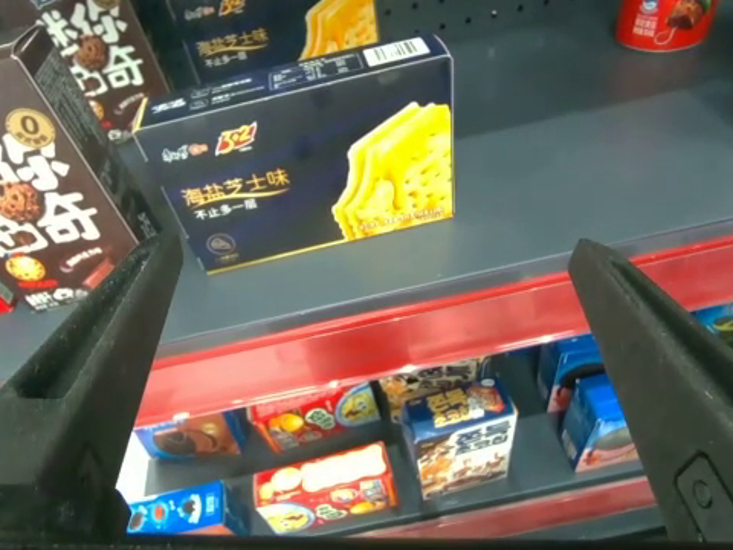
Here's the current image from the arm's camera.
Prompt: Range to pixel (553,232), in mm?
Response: Around 303mm.

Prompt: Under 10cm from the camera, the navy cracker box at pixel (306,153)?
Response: No.

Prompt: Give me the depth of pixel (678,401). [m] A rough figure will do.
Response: Around 0.09m.

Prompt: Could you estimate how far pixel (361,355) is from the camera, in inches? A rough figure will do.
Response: Around 11in.

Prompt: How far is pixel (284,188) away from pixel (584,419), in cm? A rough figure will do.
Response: Around 43cm.

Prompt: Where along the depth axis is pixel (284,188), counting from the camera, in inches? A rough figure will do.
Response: Around 11in.

